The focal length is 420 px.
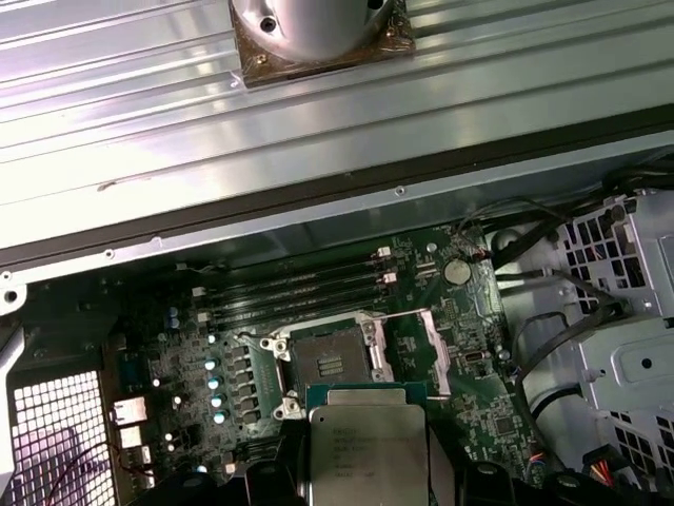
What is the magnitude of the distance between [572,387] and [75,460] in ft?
1.181

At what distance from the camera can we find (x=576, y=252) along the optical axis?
0.322m

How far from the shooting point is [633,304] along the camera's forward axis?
265 mm

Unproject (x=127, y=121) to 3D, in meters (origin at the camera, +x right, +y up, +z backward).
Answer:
(-0.195, 0.128, -0.385)

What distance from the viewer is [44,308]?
220 mm

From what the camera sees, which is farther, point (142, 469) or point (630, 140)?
point (142, 469)

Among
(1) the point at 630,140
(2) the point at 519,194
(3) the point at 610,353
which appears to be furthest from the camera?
(2) the point at 519,194

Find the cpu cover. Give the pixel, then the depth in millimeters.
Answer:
(413, 346), 328 millimeters

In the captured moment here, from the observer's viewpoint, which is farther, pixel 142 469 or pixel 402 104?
pixel 402 104

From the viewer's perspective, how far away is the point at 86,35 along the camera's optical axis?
39.7 centimetres

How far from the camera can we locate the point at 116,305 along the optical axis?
29.1cm

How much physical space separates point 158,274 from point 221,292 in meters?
0.053

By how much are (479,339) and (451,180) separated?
0.179 m

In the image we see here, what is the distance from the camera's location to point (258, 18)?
1.150ft

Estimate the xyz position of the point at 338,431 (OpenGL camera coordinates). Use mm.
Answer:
(0, -62, -148)

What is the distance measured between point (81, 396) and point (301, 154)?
0.829 feet

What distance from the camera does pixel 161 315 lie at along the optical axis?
13.24 inches

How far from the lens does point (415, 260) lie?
33.6 cm
